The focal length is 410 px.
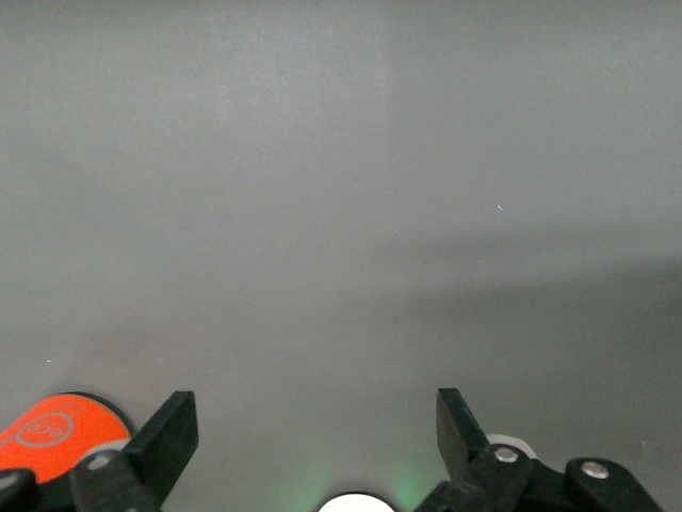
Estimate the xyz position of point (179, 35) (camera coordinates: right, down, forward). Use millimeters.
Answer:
(-204, -278, 507)

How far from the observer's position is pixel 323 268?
22.64 inches

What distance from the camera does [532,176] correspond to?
0.52 meters

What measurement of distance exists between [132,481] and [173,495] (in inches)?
29.17

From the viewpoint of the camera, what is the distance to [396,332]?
592 millimetres

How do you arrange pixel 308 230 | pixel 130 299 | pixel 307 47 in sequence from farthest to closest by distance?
pixel 130 299 > pixel 308 230 > pixel 307 47

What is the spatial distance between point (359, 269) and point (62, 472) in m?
0.47

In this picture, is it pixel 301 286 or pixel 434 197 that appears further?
pixel 301 286

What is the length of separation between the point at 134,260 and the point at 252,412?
0.29m

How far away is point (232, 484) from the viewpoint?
691 mm

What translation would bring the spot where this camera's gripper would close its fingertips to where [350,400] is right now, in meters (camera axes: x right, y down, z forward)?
(0.019, 0.151, 0.465)

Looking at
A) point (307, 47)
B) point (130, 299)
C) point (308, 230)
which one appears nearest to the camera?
point (307, 47)

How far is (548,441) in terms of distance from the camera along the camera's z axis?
24.46 inches

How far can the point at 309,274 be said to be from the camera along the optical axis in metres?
0.58

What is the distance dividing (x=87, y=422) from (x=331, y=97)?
58.5cm

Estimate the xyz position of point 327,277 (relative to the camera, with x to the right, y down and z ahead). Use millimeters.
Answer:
(-23, 24, 578)

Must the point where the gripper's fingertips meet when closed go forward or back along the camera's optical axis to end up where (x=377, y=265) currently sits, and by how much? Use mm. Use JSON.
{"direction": "forward", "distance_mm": 403}

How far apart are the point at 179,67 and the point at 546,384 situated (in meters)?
0.66

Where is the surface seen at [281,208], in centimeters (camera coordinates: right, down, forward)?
(-8.4, -7.0, 55.7)

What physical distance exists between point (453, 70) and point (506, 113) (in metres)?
0.08

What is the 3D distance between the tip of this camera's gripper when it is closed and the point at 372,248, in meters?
0.41

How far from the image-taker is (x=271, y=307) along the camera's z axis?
1.958 feet

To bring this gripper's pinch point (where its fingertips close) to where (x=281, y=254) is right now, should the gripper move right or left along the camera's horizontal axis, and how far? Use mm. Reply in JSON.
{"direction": "left", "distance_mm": 76}

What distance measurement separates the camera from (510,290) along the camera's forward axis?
0.56 metres

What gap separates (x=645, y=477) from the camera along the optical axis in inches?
24.66

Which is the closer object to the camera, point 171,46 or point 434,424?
point 171,46
